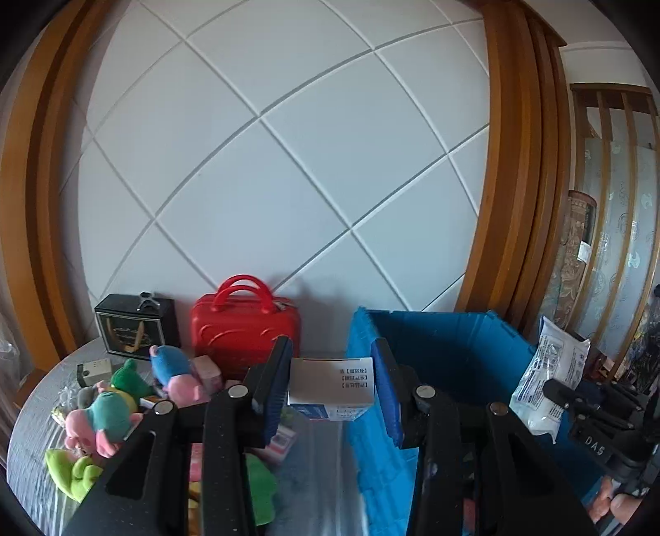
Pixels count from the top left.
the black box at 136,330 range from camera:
588 mm
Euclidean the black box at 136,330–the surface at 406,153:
966 mm
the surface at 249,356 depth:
617 mm
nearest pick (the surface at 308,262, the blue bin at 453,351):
the blue bin at 453,351
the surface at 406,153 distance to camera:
668 mm
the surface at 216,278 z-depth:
707 mm
